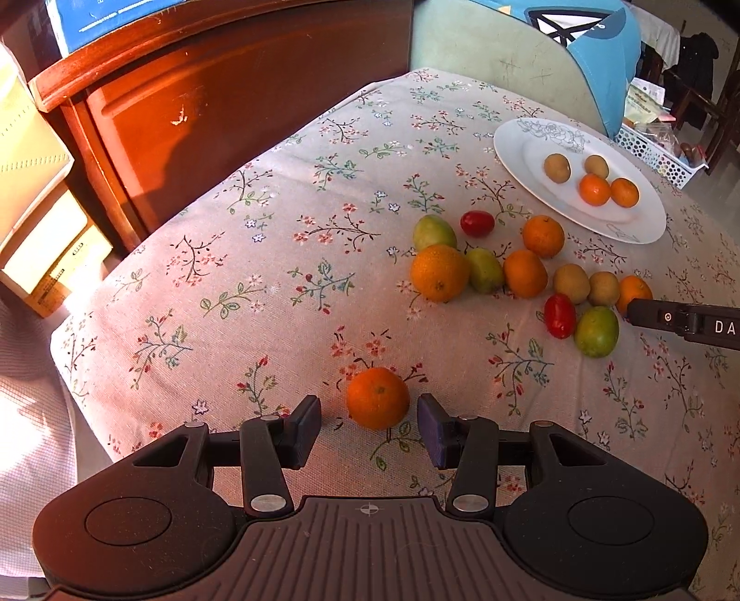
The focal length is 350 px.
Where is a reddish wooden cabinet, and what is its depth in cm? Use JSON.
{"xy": [194, 116], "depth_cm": 22.2}
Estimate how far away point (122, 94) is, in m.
0.156
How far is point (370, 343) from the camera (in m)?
0.194
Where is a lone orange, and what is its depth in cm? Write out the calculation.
Location: (378, 397)
Opposite edges: (345, 399), (410, 399)
Span in pixels = 410 − 345 = 65 px
True span ≈ 3.0 cm
Depth = focal length × true span / span in pixels = 350 × 3.0 / 65 = 16.2 cm
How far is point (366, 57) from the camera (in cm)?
34.1
